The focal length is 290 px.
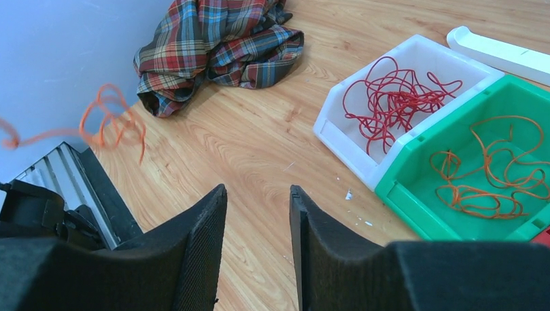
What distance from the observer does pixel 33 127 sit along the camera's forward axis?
55.4 centimetres

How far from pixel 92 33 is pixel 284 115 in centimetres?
40.2

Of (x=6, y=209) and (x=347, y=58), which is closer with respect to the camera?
(x=6, y=209)

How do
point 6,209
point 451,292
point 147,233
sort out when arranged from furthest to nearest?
point 6,209
point 147,233
point 451,292

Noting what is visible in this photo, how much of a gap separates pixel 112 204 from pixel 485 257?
54.2 centimetres

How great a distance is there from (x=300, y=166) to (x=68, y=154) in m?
0.482

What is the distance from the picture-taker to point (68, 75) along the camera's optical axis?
1.797 ft

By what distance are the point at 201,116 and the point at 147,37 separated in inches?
9.38

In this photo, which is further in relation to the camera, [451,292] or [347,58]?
[347,58]

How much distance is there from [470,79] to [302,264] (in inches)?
13.37

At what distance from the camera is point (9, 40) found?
471 mm

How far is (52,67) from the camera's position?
0.526 meters

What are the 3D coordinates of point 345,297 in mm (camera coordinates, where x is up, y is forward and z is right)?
(-26, 54, 13)

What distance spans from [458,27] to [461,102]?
0.680 feet

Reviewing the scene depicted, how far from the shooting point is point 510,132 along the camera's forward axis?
33.0cm

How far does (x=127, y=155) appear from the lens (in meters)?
0.524

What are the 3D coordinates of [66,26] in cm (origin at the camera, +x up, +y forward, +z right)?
(23.1, 51.0, -37.3)

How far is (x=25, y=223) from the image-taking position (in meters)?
0.299

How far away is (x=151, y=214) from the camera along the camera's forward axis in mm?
431

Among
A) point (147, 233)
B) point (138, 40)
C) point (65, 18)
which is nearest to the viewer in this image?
point (147, 233)

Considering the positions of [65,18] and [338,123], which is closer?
[338,123]

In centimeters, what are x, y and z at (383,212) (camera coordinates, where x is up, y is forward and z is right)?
(-6.6, 34.1, 12.6)

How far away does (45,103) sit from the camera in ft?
1.795
